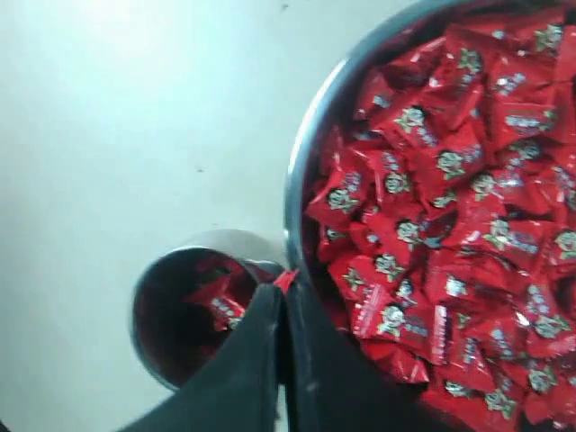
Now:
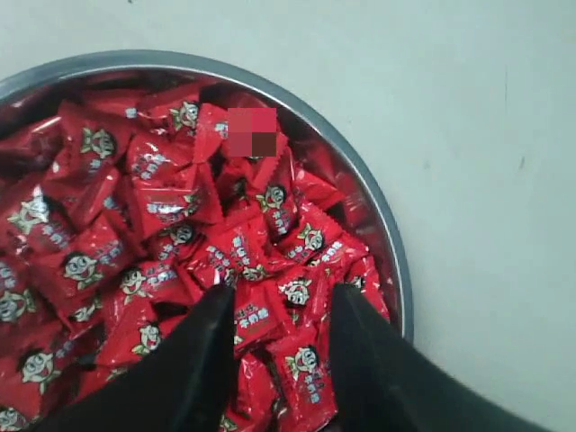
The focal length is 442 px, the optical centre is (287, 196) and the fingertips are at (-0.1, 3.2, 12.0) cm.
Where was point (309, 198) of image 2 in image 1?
out of view
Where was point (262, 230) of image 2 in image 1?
out of view
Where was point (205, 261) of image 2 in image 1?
[551, 179]
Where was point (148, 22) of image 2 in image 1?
out of view
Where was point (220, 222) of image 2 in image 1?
[570, 143]
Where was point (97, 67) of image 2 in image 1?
out of view
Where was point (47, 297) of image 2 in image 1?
[418, 182]
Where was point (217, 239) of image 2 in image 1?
[564, 161]
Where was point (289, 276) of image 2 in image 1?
out of view
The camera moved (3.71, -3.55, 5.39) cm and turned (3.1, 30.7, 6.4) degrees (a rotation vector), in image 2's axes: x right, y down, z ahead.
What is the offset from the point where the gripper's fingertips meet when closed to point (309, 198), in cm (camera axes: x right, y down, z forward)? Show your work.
In image 1: out of view, so can't triangulate
Depth by eye ≈ 23.9 cm
Right of the camera = (x − centre x) × depth ÷ focal length = (309 − 287) × 23.9 ÷ 442 = 1.2 cm
Down from the camera = (y − centre y) × depth ÷ focal length = (198 − 196) × 23.9 ÷ 442 = 0.1 cm
Offset = (right, down, depth) − fingertips = (1.2, 0.1, 23.9) − (-0.1, 3.2, 12.0) = (1.3, -3.1, 11.9) cm
Between the fingers? no
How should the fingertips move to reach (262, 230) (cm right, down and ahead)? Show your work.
In image 1: out of view, so can't triangulate
Depth by eye ≈ 20.9 cm
Right of the camera = (x − centre x) × depth ÷ focal length = (262 − 287) × 20.9 ÷ 442 = -1.2 cm
Down from the camera = (y − centre y) × depth ÷ focal length = (230 − 196) × 20.9 ÷ 442 = 1.6 cm
Offset = (right, down, depth) − fingertips = (-1.2, 1.6, 20.9) − (-0.1, 3.2, 12.0) = (-1.1, -1.6, 8.9) cm
Between the fingers? no
